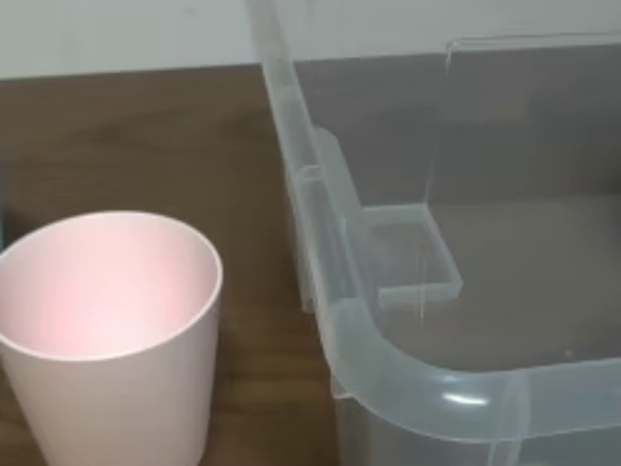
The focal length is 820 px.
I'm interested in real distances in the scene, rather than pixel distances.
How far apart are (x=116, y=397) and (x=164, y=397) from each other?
17 millimetres

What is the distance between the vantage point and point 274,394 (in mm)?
331

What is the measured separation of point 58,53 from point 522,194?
33.7 cm

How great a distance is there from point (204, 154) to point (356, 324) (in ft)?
1.121

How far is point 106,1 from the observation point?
1.806ft

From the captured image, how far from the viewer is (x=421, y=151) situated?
1.342 feet

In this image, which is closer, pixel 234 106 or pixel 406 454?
pixel 406 454

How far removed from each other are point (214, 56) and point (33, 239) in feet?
1.099

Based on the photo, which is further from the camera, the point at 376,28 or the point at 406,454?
the point at 376,28

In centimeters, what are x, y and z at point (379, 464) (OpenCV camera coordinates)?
(1.5, 5.2, 18.7)

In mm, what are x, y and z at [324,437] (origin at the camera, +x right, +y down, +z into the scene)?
(5, 77, 313)

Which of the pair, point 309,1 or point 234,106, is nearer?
point 309,1

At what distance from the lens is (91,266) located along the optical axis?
29.2 cm

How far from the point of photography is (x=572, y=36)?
0.388 meters

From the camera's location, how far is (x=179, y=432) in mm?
274

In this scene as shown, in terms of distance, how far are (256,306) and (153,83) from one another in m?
0.257

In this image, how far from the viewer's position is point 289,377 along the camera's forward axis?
1.112 ft

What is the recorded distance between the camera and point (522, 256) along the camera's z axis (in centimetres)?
40.1

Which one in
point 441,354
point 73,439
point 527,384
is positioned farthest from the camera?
point 441,354

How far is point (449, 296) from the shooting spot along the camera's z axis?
1.238 ft

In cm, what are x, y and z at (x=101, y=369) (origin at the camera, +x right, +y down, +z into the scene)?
(-6.0, 3.9, 23.5)

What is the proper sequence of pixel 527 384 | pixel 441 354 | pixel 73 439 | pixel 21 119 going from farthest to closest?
pixel 21 119 → pixel 441 354 → pixel 73 439 → pixel 527 384

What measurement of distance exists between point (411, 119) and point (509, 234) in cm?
7.8
